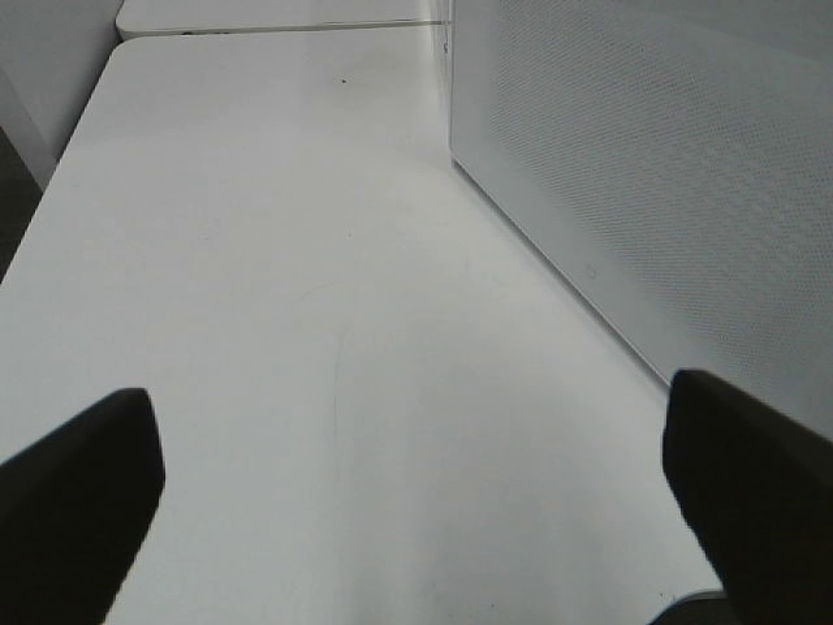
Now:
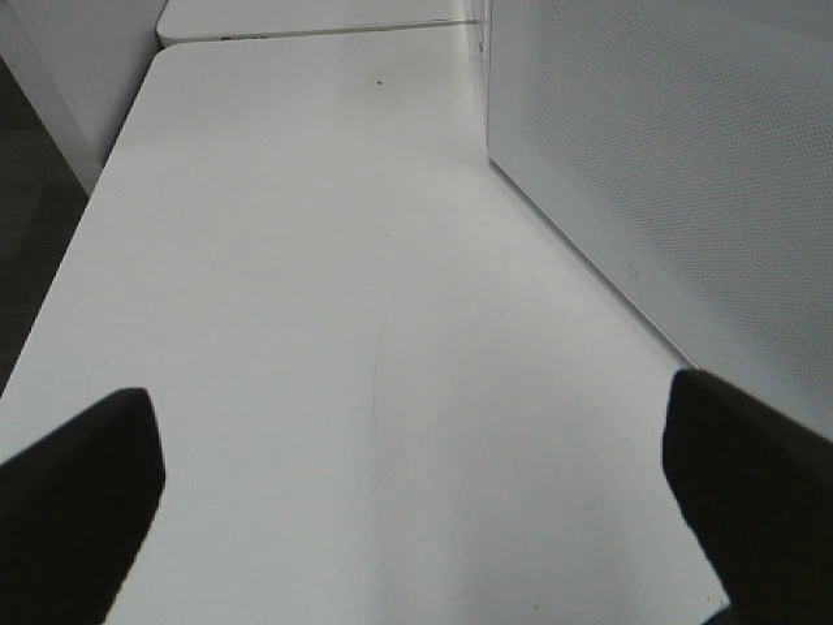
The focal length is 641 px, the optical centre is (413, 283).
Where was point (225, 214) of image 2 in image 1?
[185, 211]
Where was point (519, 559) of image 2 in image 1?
[477, 556]
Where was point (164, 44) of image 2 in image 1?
[124, 37]
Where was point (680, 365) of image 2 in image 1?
[635, 363]
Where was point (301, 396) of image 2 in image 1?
[260, 396]
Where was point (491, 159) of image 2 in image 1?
[454, 160]
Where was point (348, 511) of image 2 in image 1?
[306, 511]
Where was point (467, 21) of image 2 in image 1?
[432, 21]
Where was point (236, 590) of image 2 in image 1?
[191, 593]
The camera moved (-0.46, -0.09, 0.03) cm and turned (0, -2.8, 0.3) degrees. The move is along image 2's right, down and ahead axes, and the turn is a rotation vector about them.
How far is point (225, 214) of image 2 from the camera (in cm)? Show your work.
In image 1: (185, 211)
Lens distortion: small
Without the rotation = (185, 211) rotated by (0, 2.8, -0.3) degrees = (219, 213)
Shift in x = 219 − 225 = -6 px, too small to triangulate
Estimated depth ≈ 53.4 cm
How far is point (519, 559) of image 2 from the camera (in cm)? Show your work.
In image 1: (477, 556)
Lens distortion: small
Without the rotation = (477, 556) rotated by (0, 2.8, -0.3) degrees = (510, 557)
Shift in x = 510 − 519 = -9 px, too small to triangulate
Estimated depth ≈ 34.9 cm
